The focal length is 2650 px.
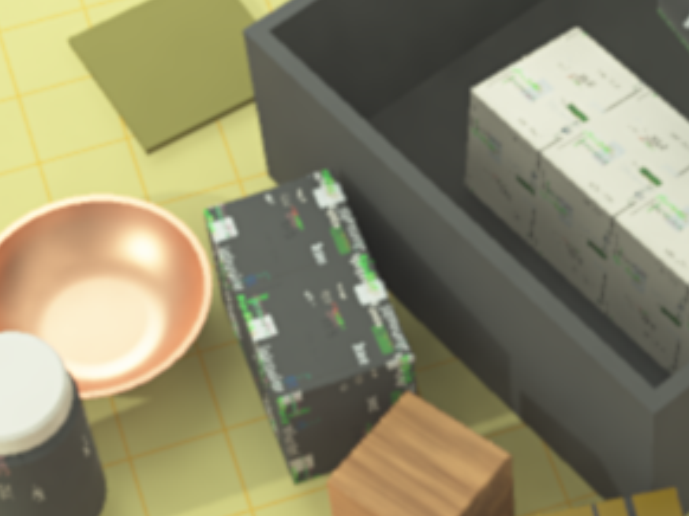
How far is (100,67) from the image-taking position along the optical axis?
4.791 ft

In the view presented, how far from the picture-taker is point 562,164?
1.300m

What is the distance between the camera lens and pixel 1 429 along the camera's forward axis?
47.58 inches

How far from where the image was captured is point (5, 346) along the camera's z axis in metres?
1.234

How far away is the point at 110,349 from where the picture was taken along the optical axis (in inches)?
53.31

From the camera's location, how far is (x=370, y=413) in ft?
4.180
